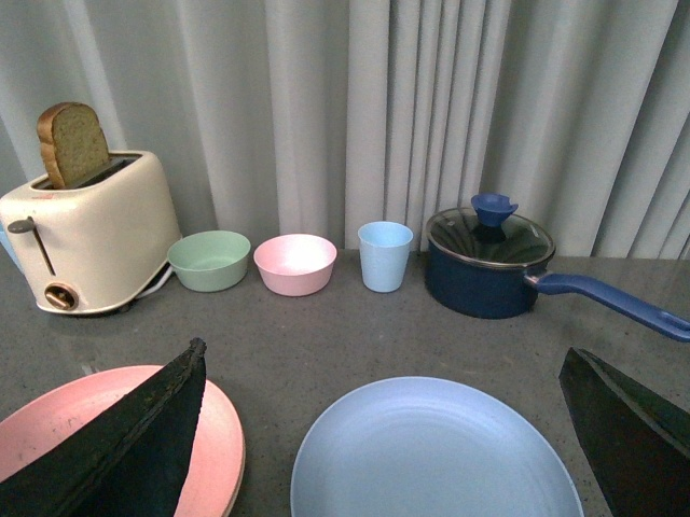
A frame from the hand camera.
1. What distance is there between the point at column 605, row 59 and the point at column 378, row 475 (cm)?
Roughly 58.3 cm
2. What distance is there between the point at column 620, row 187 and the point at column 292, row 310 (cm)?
Roughly 52.3 cm
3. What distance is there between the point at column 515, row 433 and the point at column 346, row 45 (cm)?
Roughly 51.1 cm
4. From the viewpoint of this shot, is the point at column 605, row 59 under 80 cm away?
Yep
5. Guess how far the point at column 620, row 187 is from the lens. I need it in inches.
Roughly 25.4 in
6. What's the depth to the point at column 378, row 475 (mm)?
Roughly 362 mm
